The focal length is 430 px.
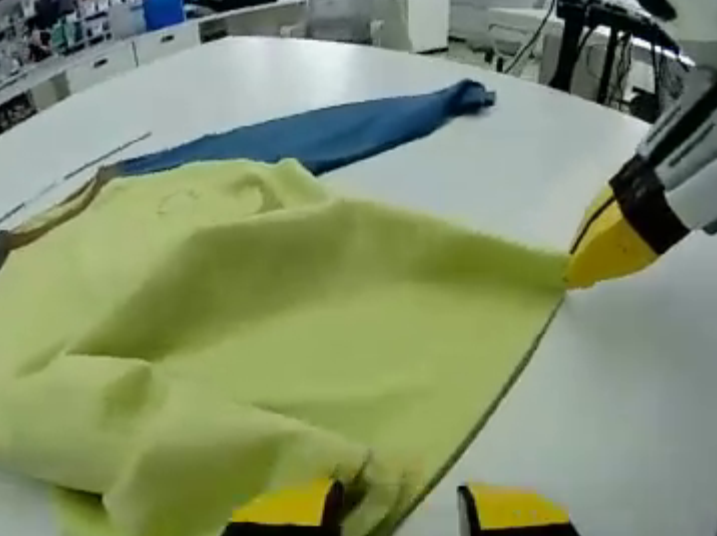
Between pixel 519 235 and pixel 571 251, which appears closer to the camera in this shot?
pixel 571 251

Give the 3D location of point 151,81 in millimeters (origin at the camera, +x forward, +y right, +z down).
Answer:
(678, -397, -361)

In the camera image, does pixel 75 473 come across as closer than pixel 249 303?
Yes

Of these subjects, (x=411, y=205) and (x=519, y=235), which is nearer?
(x=519, y=235)

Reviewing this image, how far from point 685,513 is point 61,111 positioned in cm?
100.1

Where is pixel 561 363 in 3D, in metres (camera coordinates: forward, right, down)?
(0.169, 0.090, 0.041)

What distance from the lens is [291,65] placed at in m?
0.621

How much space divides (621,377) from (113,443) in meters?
0.210

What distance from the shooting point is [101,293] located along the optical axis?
21.6 centimetres

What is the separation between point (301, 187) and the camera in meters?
0.271

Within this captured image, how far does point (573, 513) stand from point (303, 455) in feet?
0.321

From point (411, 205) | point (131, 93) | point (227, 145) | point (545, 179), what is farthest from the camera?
point (131, 93)

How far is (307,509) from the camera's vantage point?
3.65 inches

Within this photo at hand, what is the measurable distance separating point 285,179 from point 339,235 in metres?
0.088

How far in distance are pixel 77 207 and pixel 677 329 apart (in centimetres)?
44.2

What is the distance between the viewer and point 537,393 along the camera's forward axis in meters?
0.158

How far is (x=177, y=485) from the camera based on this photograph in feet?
0.380

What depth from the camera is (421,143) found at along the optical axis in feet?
1.147

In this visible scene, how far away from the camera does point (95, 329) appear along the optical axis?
0.540 ft

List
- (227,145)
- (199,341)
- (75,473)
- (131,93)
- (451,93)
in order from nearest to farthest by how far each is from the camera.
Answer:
(75,473)
(199,341)
(227,145)
(451,93)
(131,93)

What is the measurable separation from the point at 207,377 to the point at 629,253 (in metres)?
0.190

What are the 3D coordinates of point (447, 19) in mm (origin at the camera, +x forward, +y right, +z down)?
(4037, 915, -2797)

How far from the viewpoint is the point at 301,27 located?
8.087 ft
